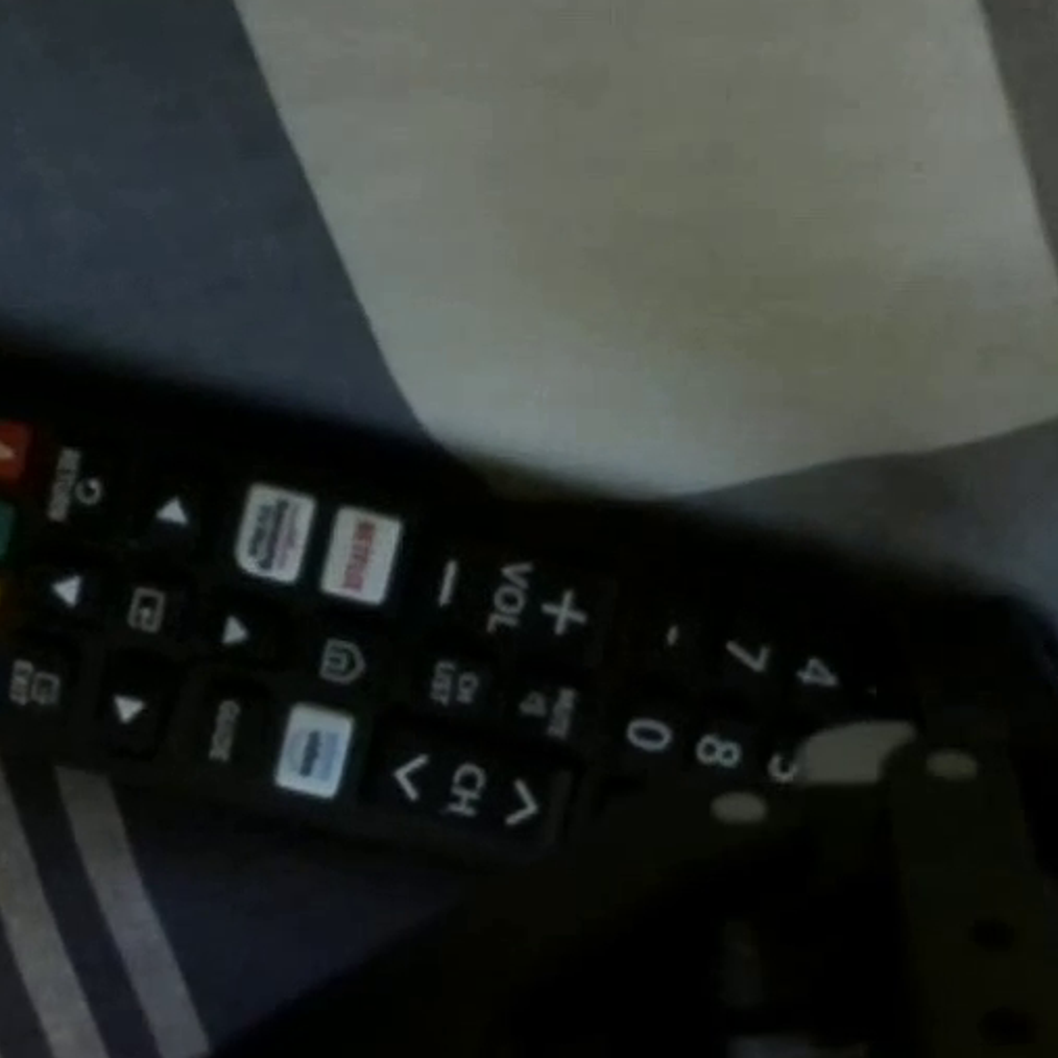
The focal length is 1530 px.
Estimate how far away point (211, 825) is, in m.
0.185
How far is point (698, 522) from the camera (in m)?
0.179
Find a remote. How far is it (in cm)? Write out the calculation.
Pixel: (259, 587)
Endpoints: (295, 814), (382, 435)
Apparent span = √((382 − 295)² + (814 − 435)²) = 389 px
Real span ≈ 4.5 cm
Distance from the camera = focal length × real span / apparent span = 1530 × 4.5 / 389 = 17.7 cm
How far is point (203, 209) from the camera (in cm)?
16.8
